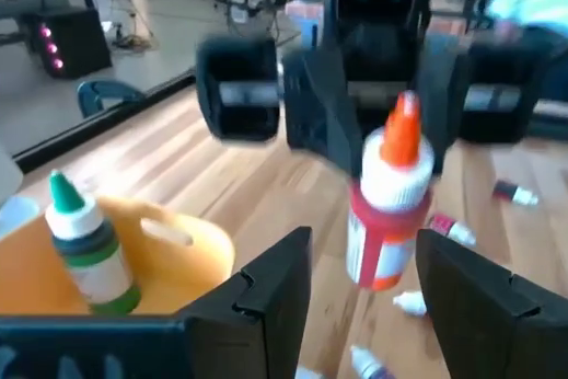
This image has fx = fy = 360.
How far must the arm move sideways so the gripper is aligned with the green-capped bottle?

6.7 inches left

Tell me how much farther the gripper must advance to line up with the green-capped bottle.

About 4.0 inches

